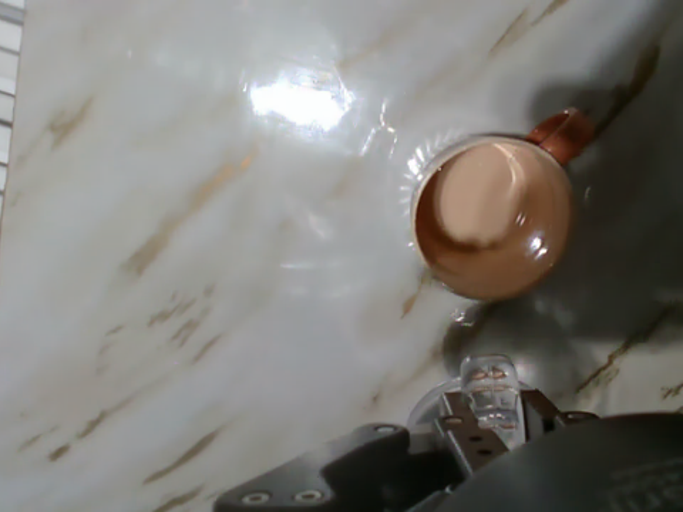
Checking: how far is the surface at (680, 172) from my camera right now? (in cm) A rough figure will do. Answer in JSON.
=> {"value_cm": 41}
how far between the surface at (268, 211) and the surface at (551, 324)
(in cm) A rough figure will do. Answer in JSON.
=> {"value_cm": 21}
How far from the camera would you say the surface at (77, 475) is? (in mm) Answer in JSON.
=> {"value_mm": 491}
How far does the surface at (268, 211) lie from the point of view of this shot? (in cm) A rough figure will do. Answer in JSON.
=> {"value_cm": 43}
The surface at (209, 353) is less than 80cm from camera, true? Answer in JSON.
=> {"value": true}
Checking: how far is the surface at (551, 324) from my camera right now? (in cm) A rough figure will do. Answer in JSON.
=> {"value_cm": 44}
